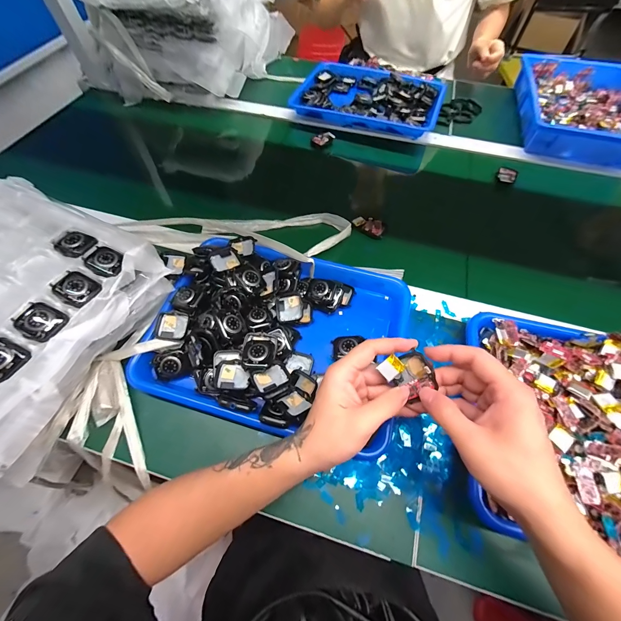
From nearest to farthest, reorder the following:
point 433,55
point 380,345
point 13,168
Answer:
point 380,345 < point 13,168 < point 433,55

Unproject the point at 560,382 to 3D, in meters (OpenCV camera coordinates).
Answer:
(0.292, 0.084, 0.329)

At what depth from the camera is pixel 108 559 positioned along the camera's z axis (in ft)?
0.799

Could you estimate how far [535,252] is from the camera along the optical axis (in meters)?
0.853

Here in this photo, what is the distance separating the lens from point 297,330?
1.317ft

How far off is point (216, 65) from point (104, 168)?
1.809ft

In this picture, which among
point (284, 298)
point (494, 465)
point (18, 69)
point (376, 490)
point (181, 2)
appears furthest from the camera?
point (18, 69)

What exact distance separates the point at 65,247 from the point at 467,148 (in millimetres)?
761

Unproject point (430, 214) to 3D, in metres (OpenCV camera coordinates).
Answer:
(0.480, -0.383, 1.128)

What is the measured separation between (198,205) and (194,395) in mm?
1993

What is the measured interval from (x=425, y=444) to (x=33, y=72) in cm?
178.3

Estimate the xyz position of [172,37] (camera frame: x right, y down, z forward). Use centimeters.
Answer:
(-30.4, -60.1, 62.1)

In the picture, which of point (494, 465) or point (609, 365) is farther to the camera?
point (609, 365)

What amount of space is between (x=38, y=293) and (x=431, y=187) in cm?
118.8

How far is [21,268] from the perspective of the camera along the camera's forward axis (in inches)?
13.50

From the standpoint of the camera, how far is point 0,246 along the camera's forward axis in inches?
14.05

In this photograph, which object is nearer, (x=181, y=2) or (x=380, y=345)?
(x=380, y=345)

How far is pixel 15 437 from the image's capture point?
0.281 meters

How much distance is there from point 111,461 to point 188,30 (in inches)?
31.80

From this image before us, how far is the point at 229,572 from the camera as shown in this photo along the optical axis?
42.1 cm

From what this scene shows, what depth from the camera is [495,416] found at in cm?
21.9

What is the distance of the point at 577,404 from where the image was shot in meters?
0.306

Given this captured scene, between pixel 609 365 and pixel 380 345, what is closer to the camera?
pixel 380 345
